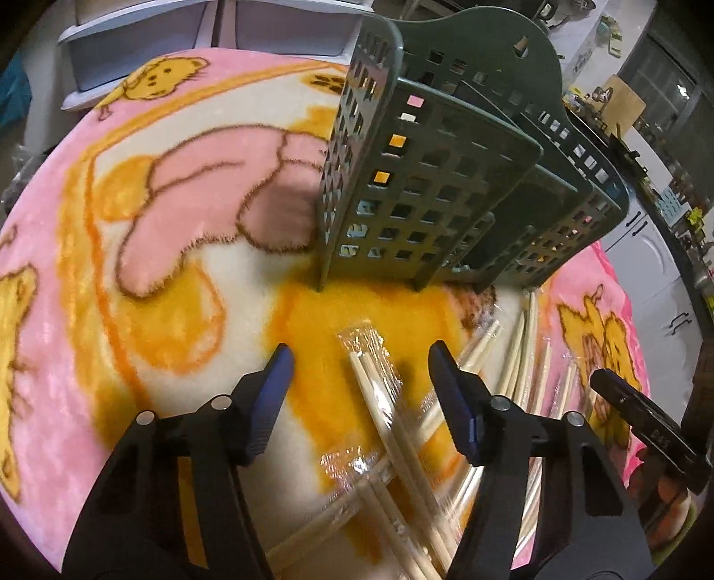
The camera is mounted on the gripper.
Give the pixel coordinates of the green holder.
Answer:
(446, 188)
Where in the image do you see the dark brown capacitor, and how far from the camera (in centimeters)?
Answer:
no dark brown capacitor visible
